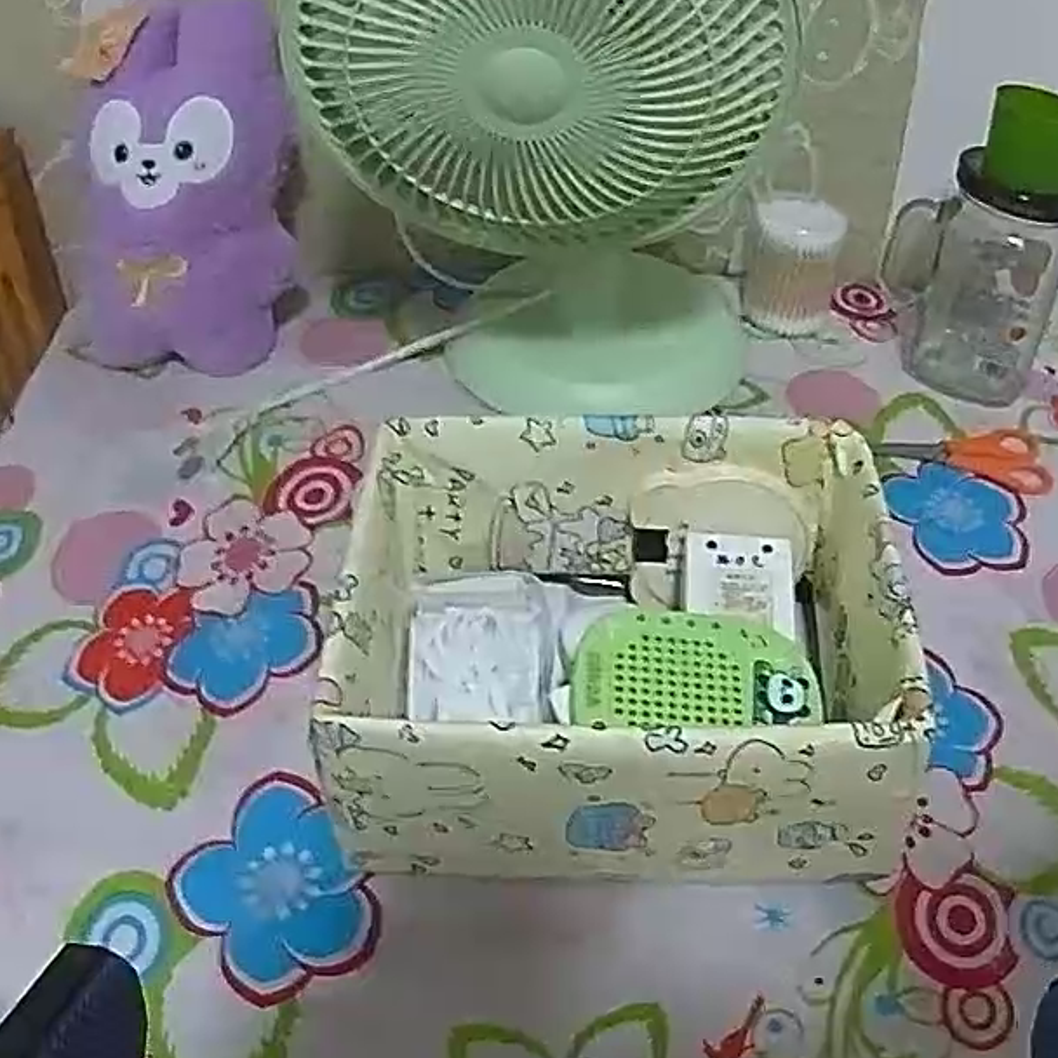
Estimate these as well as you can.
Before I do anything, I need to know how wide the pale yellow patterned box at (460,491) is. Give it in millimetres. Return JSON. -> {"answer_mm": 197}
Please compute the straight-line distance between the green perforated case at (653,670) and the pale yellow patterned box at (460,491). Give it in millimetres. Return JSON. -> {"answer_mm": 117}
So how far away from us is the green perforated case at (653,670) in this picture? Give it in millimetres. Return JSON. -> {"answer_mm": 384}
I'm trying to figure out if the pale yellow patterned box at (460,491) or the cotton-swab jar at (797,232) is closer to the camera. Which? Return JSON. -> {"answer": "pale yellow patterned box"}
